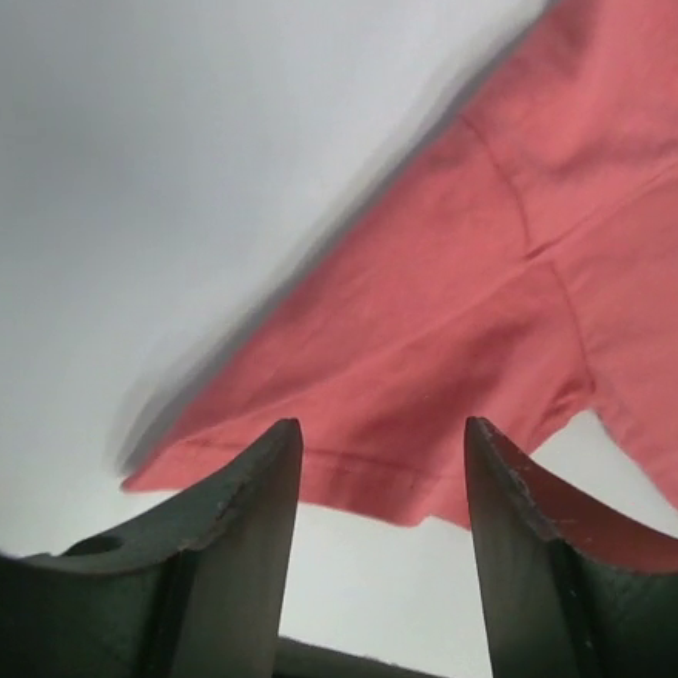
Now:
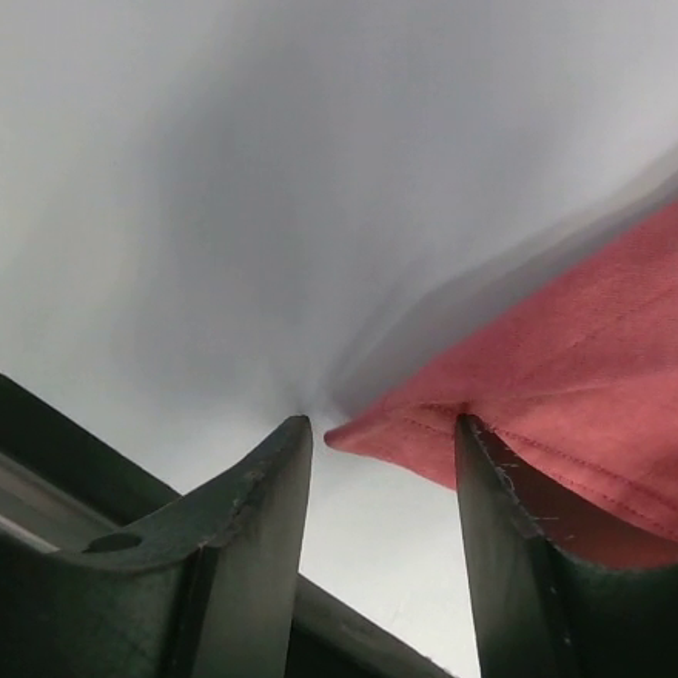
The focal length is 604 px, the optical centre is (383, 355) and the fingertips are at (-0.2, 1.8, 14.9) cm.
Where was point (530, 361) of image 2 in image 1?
[245, 396]
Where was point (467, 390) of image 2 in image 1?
[211, 425]
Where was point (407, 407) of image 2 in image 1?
[175, 447]
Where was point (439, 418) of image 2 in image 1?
[201, 449]
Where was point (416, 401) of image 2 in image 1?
[180, 441]
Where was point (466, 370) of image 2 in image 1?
[205, 414]
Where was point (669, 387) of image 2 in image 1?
[341, 386]
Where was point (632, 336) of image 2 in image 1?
[302, 363]
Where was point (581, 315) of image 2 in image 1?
[267, 360]
